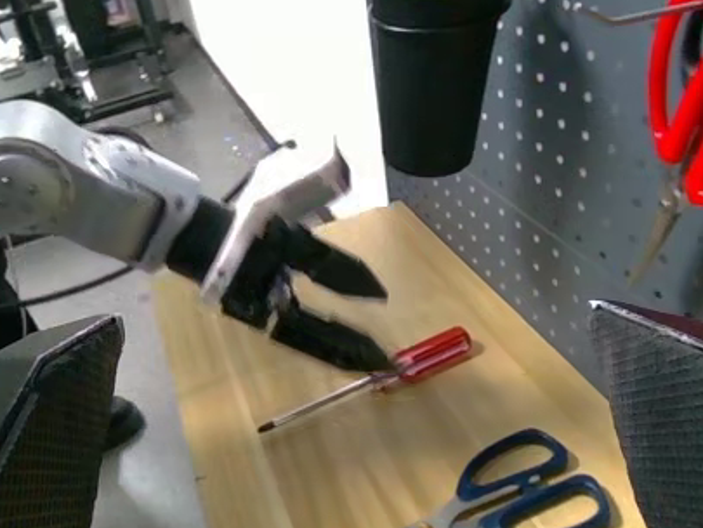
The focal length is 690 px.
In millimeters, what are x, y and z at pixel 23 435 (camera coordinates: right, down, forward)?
(-33, 17, 65)

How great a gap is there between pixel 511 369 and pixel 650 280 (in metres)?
0.150

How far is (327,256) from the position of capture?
410 mm

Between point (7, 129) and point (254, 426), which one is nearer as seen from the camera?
point (7, 129)

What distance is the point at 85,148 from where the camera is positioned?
1.185ft

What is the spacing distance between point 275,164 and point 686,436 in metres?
0.312

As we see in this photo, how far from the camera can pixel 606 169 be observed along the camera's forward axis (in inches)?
15.99

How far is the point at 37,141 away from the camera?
13.19 inches

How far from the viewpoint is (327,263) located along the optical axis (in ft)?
1.350

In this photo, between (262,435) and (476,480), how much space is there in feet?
0.528

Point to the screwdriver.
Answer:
(382, 376)

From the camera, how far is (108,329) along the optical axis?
9.8 cm

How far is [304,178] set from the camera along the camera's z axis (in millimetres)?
361

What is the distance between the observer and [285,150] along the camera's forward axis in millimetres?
378

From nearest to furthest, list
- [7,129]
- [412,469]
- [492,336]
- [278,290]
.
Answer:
[7,129] → [278,290] → [412,469] → [492,336]

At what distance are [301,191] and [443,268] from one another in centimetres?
30.9

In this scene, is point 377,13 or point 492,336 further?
point 492,336

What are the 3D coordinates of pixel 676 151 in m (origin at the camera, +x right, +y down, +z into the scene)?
(0.137, -0.047, 0.302)
